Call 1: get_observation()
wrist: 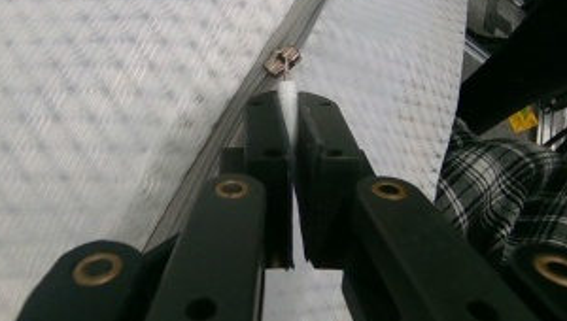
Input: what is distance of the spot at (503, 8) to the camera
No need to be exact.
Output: about 144 cm
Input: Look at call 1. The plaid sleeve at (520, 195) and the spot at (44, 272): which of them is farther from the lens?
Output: the plaid sleeve at (520, 195)
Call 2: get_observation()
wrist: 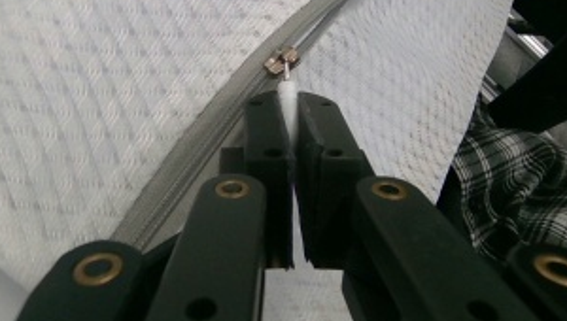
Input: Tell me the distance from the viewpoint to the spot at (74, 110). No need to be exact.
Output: about 12 cm
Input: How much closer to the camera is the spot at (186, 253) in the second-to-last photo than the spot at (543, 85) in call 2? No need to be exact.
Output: 40 cm
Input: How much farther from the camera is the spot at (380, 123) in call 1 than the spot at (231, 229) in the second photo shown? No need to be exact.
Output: 12 cm
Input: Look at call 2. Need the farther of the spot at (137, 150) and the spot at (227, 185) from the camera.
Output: the spot at (137, 150)
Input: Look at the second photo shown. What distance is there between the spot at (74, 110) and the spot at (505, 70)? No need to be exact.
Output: about 159 cm
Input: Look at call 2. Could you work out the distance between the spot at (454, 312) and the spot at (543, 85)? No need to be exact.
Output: about 50 cm
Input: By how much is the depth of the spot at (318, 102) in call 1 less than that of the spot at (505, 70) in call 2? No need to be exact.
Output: 134 cm
